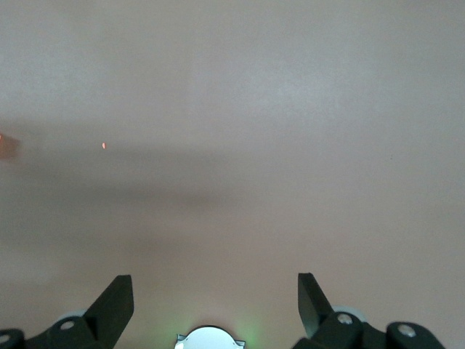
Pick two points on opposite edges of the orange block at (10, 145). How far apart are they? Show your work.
True span ≈ 5.4 cm
Endpoints: (10, 137), (10, 159)
Span in pixels = 159 − 137 = 22 px
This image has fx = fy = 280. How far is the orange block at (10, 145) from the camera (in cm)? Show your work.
Depth = focal length × true span / span in pixels = 280 × 5.4 / 22 = 68.7 cm
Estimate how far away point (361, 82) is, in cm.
60.6
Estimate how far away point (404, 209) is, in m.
0.66
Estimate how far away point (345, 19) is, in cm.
58.1
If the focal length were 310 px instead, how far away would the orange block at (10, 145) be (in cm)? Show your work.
Depth = focal length × true span / span in pixels = 310 × 5.4 / 22 = 76.1 cm
